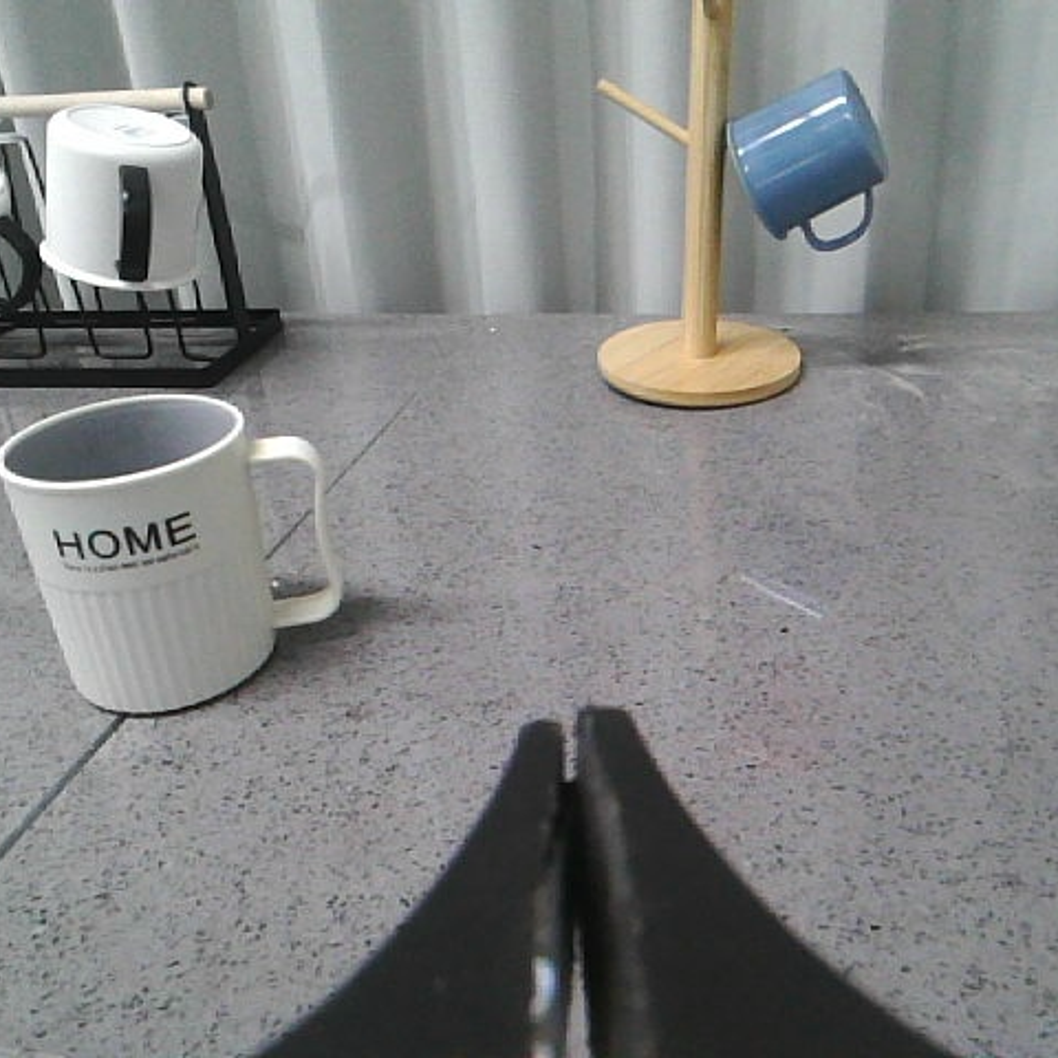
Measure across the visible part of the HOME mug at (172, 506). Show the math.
Actual size: about 11.5 cm
Endpoints: (133, 398), (237, 682)
Size in pixels = sqrt((237 - 133)^2 + (682 - 398)^2) = 302 px
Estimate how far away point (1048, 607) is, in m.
0.430
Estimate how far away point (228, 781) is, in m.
0.363
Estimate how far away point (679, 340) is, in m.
0.701
